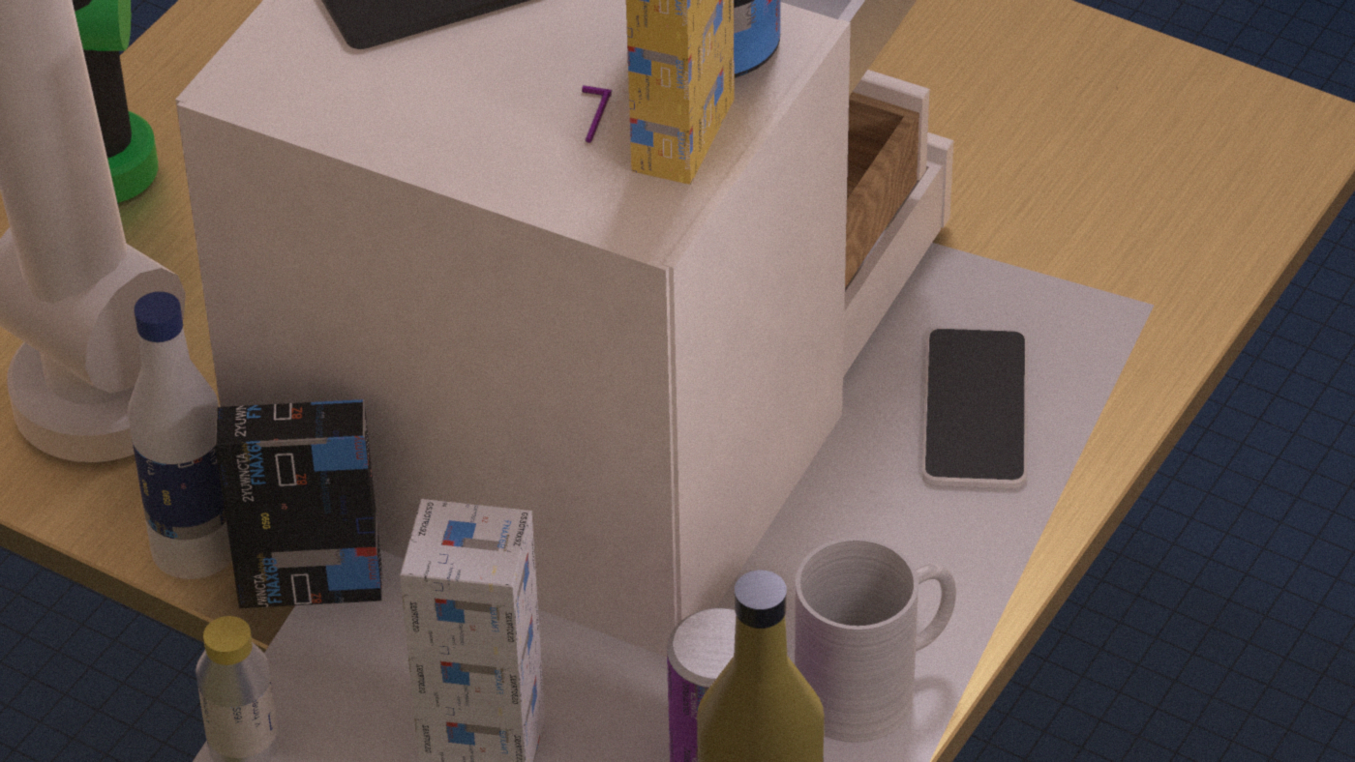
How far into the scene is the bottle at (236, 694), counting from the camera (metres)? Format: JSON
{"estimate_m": 2.48}
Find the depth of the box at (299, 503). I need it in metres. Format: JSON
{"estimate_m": 2.56}
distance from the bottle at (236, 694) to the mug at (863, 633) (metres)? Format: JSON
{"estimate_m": 0.40}
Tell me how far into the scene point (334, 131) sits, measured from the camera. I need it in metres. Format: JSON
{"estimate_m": 2.43}
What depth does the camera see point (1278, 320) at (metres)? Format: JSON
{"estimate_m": 3.66}
